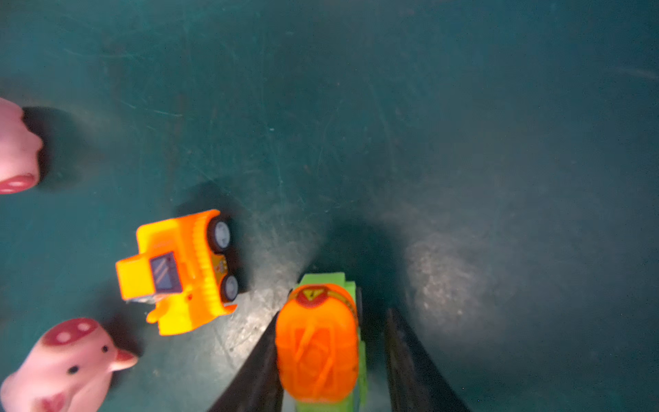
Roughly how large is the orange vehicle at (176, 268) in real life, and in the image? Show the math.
True size ≈ 4.0 cm
Opposite edges: (166, 220), (190, 330)
Size in pixels = √((190 - 166)² + (330 - 220)²) = 113 px
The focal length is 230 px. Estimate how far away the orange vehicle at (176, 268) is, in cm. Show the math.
Distance from the camera = focal length · true size / size in pixels = 230 · 4.0 / 113 = 8.1 cm
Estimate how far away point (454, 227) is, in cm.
9.6
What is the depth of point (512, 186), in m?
0.09
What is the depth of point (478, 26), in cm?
9.4
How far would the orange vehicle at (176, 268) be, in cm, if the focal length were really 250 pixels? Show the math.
Distance from the camera = focal length · true size / size in pixels = 250 · 4.0 / 113 = 8.8 cm
